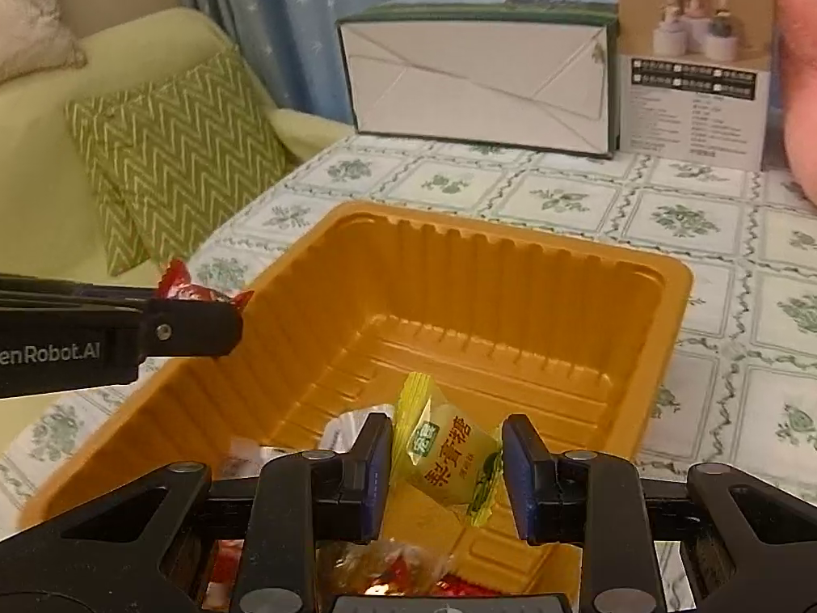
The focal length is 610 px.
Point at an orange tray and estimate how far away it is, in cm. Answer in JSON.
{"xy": [553, 329], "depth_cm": 33.0}
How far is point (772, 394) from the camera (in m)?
0.290
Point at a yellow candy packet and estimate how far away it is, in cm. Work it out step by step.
Location: (446, 457)
Edge pixels: (420, 490), (465, 418)
Span in pixels = sqrt((465 - 420)**2 + (490 - 418)**2) = 85 px
Real span ~ 2.1 cm
Depth = focal length * real span / span in pixels = 610 * 2.1 / 85 = 15.1 cm
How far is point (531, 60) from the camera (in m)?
0.503
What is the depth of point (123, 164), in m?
1.056
